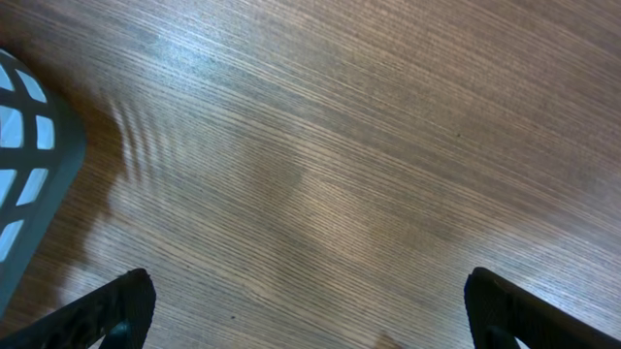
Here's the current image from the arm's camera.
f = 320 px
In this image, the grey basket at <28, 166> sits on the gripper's left.
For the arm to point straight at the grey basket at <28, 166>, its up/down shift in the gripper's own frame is 0.8 centimeters up.
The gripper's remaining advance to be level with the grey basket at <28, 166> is 7.0 centimeters.
